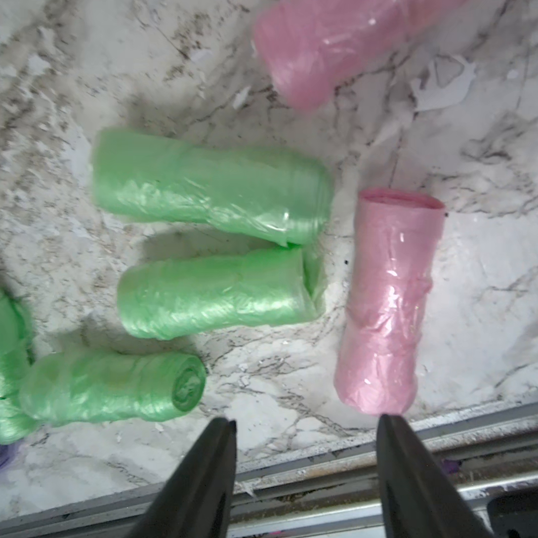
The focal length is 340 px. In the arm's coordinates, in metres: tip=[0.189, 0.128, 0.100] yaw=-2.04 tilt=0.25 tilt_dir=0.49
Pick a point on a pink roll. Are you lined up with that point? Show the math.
Pink roll: pixel (388, 302)
Spot straight below the gripper: (336, 287)
Offset right in the picture ~ 0.025 m
Offset up in the picture ~ 0.012 m, ignoring height (the point only appears below the landing spot because of the viewpoint)
Picture right, in the arm's axes = (cos(yaw), sin(yaw)) = (cos(-2.04), sin(-2.04)) = (-0.452, -0.892)
Picture up, in the arm's axes = (-sin(yaw), cos(yaw)) = (0.892, -0.452)
Move = offset right * picture right + offset up * picture up = 0.025 * (-0.452, -0.892) + 0.012 * (0.892, -0.452) = (-0.001, -0.028) m
New position = tip + move = (0.189, 0.128) + (-0.001, -0.028) = (0.188, 0.100) m
Length of the move = sqrt((-0.001)**2 + (-0.028)**2) = 0.028 m
Lined up (within 0.02 m)? 0.028 >= 0.02, so no
